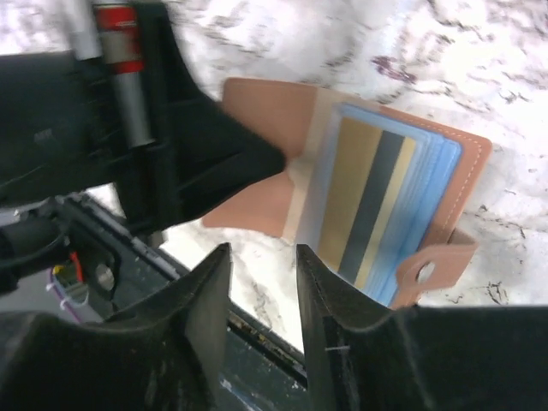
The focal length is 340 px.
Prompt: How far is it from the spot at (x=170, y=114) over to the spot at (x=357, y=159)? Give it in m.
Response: 0.097 meters

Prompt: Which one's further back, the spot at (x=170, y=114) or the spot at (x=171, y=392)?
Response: the spot at (x=170, y=114)

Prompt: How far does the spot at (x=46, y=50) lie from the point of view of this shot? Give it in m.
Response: 0.331 meters

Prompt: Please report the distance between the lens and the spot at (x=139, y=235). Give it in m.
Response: 0.146 meters

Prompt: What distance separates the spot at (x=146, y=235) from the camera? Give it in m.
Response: 0.146 meters

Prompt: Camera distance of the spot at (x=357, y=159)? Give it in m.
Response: 0.179 meters

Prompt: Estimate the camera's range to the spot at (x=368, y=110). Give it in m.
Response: 0.177 meters

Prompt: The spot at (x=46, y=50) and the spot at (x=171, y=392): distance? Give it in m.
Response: 0.390 meters

